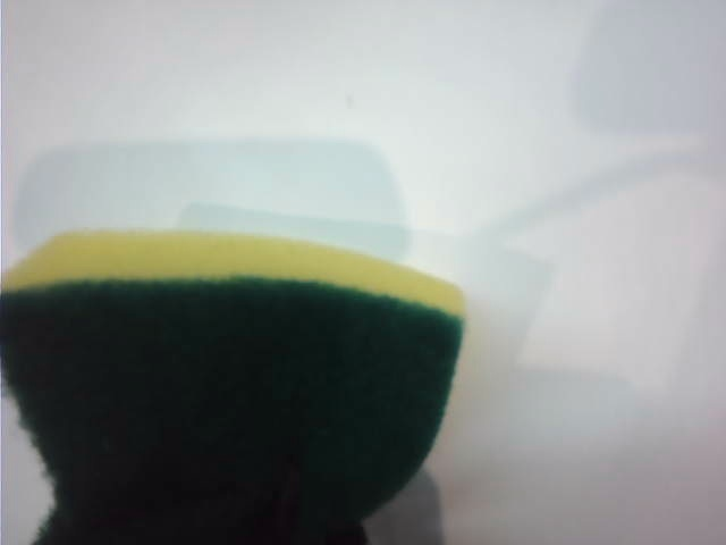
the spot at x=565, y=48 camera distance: 8.5 centimetres.
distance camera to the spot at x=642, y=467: 8.9 centimetres.
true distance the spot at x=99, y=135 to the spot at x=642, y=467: 11.7 centimetres.
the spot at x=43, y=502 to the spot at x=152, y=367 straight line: 4.2 centimetres.
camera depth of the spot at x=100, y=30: 10.0 centimetres.
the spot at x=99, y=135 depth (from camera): 10.1 centimetres.
